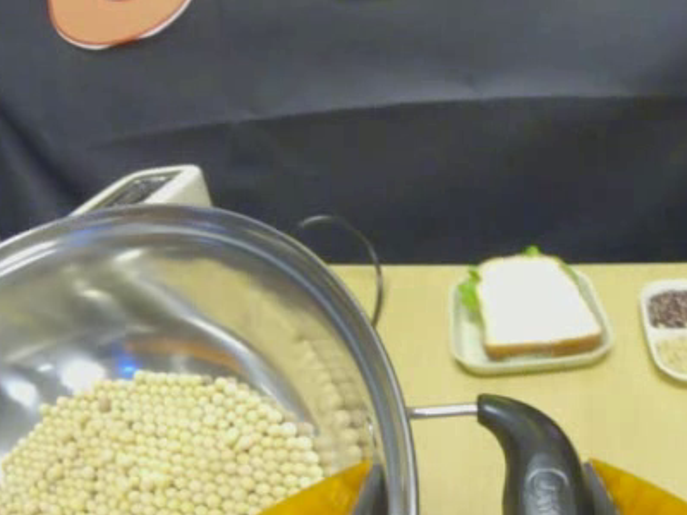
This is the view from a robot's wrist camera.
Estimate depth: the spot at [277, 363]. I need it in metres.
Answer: Approximately 0.22 m
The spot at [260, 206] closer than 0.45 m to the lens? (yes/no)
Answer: No
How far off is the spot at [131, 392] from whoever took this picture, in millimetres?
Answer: Approximately 243 mm
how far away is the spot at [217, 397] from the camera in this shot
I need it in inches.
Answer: Approximately 9 in
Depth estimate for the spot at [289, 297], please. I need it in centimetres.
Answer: Approximately 20 cm
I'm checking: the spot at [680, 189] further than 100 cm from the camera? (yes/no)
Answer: No
